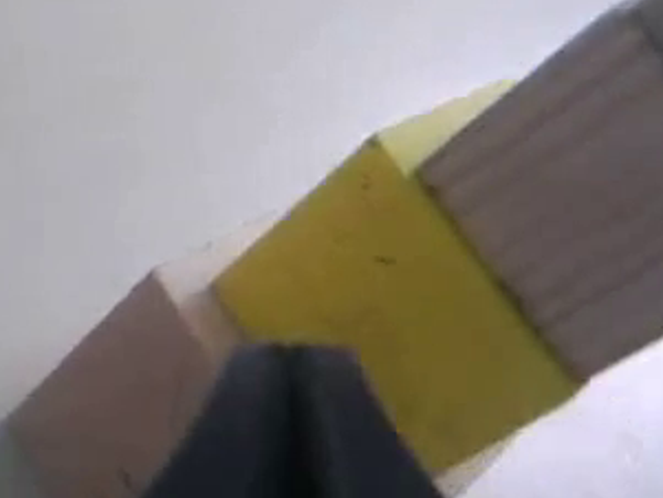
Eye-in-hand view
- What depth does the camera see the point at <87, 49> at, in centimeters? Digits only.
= 36.5
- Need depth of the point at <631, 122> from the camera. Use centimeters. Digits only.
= 17.7
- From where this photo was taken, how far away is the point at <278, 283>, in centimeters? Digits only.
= 22.5
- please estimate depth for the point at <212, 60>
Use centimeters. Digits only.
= 40.1
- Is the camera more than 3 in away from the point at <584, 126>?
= Yep
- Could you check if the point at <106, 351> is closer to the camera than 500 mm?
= Yep
